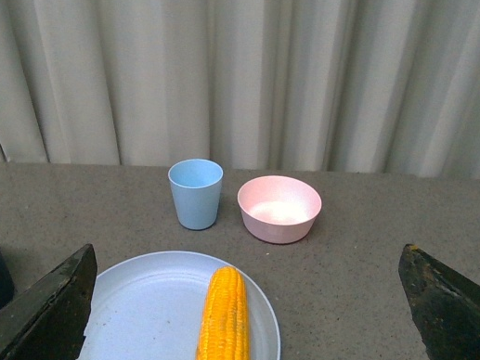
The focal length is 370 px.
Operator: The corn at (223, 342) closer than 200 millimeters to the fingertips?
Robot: No
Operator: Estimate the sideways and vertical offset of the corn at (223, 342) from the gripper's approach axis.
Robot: Right 3 millimeters / down 228 millimeters
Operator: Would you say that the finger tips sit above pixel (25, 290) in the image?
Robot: Yes
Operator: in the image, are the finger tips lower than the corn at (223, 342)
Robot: No
